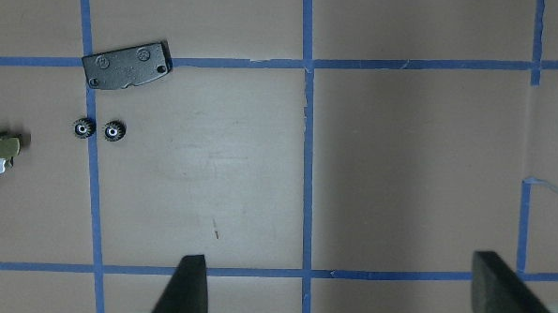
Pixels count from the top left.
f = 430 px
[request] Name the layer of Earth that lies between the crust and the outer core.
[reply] The mantle lies between the crust and the outer core.
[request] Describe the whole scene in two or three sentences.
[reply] A flat grey-beige surface is marked with a grid of blue lines. A dark rectangular piece with round details lies near the upper left, with two small round black parts below it and a greenish object at the left edge. Two dark, blurry shapes, likely gripper fingers, show at the bottom.
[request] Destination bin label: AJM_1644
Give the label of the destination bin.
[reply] The destination bin label is AJM_1644.
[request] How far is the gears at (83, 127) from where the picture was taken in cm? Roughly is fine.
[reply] 48
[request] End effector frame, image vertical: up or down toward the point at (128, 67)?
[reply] up
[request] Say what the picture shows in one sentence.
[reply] A few small parts, mostly black, lie on the left side of a greyish surface marked with blue grid lines.
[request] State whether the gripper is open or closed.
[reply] The gripper is open.
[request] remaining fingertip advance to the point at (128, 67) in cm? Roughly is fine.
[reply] 31
